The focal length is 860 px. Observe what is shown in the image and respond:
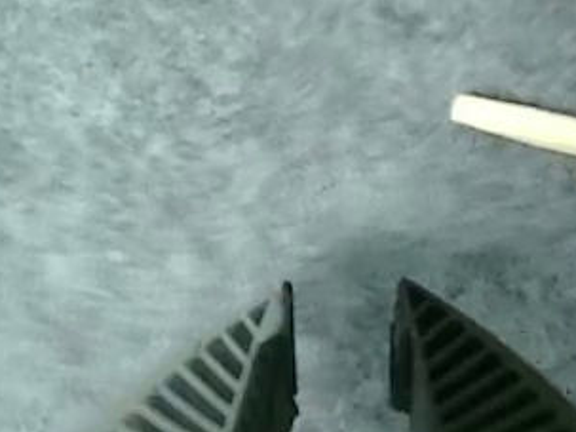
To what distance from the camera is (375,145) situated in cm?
12.0

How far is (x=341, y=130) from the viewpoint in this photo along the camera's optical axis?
0.393ft

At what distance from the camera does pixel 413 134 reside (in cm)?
11.9

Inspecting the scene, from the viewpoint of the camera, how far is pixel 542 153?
118mm

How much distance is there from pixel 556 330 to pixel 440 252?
0.02m

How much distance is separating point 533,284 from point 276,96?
0.148ft

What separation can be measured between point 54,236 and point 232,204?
0.03 meters

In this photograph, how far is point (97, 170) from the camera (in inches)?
4.90

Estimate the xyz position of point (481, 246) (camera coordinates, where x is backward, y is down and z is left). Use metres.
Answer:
(-0.121, 0.004, -0.027)

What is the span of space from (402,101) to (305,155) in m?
0.01

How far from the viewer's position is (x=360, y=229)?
0.400 ft

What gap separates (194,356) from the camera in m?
0.11

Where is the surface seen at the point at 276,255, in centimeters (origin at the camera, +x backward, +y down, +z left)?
(-12.4, 0.6, 0.2)

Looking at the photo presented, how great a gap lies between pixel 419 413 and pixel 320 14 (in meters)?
0.06

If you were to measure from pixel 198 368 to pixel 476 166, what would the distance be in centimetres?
4.7

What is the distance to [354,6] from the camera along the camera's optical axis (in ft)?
0.38

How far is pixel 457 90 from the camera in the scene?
0.12m

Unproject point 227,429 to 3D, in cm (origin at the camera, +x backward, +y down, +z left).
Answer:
(-9.6, 2.3, 0.7)
